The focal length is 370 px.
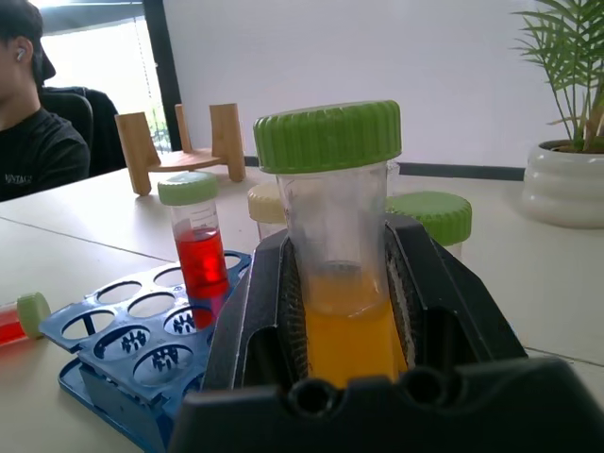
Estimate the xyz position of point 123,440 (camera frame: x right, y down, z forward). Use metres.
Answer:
(-0.086, 0.105, 0.182)

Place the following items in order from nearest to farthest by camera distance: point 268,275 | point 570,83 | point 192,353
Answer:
point 268,275
point 192,353
point 570,83

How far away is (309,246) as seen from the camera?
0.294 feet

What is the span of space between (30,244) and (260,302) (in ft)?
1.57

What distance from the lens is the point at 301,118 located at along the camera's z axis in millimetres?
75

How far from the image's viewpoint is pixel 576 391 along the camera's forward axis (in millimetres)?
51

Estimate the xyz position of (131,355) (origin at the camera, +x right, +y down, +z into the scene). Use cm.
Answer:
(-8.1, 6.2, 18.0)

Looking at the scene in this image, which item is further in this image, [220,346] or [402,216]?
[402,216]

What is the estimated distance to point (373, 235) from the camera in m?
0.09

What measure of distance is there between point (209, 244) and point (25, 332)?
157 mm

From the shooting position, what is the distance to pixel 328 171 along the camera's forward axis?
0.255 feet

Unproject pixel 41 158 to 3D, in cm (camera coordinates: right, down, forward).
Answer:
(-64.7, -17.6, 92.9)

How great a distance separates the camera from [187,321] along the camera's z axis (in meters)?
0.20

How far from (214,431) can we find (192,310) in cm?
16.8

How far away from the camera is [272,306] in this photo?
0.07 meters

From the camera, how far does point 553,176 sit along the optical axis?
14.86 inches

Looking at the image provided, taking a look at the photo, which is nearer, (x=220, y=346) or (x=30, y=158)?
(x=220, y=346)

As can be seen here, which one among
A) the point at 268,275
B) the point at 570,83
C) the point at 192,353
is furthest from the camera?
the point at 570,83

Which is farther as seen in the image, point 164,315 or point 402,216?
point 164,315

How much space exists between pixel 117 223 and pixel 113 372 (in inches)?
14.34

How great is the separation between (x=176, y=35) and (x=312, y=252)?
0.96 m

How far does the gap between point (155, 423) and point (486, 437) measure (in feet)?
0.48

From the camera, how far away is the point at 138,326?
200mm
